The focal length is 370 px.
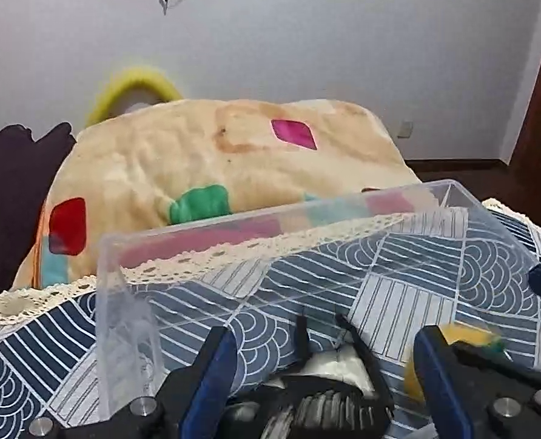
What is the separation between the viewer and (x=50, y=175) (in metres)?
0.594

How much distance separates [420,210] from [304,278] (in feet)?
0.346

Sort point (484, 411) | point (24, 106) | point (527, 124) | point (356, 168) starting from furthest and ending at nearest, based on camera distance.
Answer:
point (527, 124)
point (24, 106)
point (356, 168)
point (484, 411)

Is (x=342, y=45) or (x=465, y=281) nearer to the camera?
(x=465, y=281)

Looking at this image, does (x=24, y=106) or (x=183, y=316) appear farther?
(x=24, y=106)

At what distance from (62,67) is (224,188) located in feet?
3.629

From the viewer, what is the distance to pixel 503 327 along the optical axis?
22.5cm

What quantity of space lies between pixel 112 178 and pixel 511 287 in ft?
1.879

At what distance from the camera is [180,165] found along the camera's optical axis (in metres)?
0.616

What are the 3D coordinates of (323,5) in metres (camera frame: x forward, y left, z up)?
(1.343, -0.186, 0.881)

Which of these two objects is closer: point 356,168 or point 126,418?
point 126,418

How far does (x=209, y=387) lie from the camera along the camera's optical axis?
0.092 m

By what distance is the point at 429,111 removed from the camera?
1788 millimetres

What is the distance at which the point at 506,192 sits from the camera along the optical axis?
194.3 centimetres

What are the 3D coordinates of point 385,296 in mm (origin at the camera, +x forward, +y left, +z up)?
(266, -86, -58)

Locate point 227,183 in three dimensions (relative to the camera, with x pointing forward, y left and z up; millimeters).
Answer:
(583, 68, 57)

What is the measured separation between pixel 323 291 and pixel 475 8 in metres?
1.928

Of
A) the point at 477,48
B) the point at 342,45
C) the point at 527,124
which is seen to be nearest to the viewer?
the point at 342,45

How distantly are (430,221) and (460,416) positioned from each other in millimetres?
241

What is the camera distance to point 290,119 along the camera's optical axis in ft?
2.547

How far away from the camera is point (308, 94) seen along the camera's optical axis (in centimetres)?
156.9

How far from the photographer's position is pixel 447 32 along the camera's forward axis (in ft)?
5.019

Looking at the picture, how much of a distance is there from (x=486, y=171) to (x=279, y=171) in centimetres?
206.2
